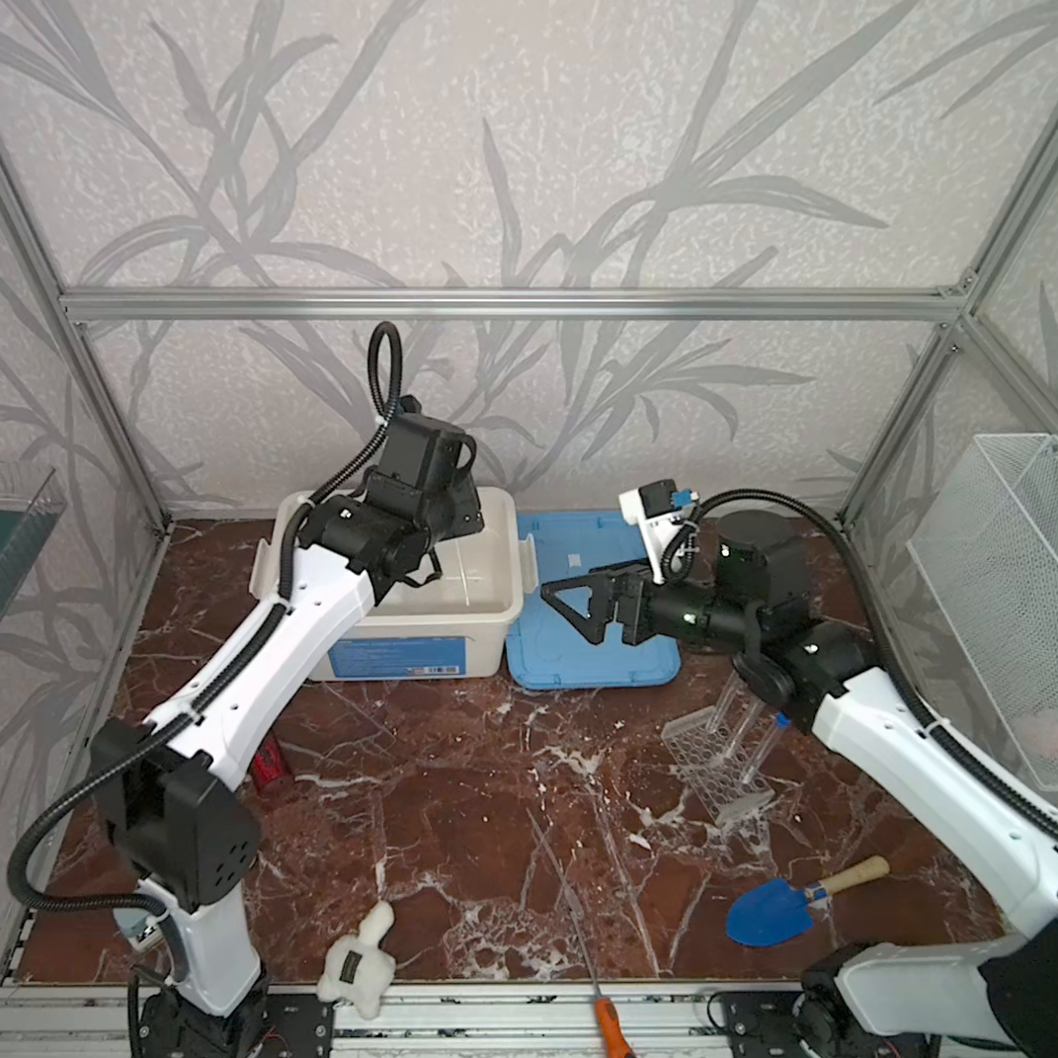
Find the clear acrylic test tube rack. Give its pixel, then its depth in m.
(725, 752), 0.938 m
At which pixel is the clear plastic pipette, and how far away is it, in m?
(572, 898), 0.840 m
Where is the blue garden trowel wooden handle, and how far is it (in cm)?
(772, 913), 84.1 cm
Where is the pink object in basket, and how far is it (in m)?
(1047, 733), 0.739 m
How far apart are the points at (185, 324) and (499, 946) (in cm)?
89.4
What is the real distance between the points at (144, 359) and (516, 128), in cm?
59.7
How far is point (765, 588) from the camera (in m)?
0.574
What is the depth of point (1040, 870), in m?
0.424
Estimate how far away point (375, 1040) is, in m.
0.763
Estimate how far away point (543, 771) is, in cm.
94.7
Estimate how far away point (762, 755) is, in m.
0.870
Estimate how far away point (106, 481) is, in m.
1.129
